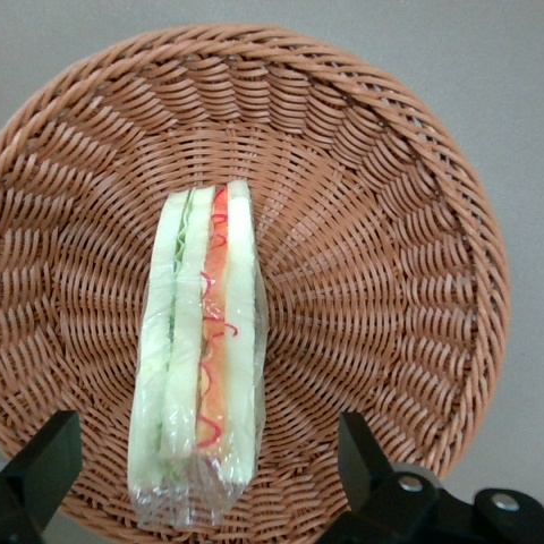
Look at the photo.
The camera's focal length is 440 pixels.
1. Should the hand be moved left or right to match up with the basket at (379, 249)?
right
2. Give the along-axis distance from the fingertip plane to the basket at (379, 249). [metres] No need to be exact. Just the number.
0.10
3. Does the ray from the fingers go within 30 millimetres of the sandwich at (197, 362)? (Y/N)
Y
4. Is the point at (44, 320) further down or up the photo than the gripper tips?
up
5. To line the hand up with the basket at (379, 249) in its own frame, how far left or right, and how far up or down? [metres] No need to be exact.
0.09 right and 0.05 up
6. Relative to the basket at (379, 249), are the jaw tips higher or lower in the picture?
lower
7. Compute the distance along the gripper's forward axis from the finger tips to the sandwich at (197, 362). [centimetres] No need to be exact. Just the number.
2
